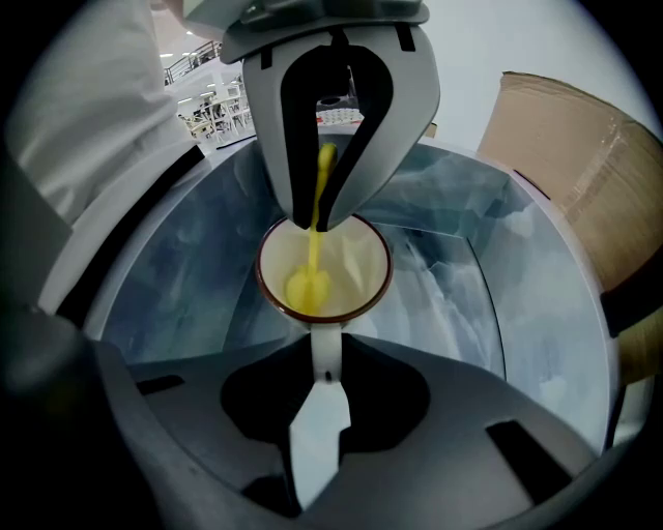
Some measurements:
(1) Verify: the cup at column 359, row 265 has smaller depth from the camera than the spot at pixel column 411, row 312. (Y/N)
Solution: Y
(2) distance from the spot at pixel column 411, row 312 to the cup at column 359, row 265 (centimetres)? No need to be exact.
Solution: 10cm
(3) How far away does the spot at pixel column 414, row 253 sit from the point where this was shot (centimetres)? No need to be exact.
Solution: Maybe 21cm.
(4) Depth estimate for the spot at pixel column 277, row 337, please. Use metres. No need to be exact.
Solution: Maybe 0.15m.
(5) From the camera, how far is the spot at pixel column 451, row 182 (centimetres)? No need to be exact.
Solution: I'd estimate 16cm.
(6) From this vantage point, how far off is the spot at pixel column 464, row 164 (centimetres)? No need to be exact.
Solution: Maybe 14cm.
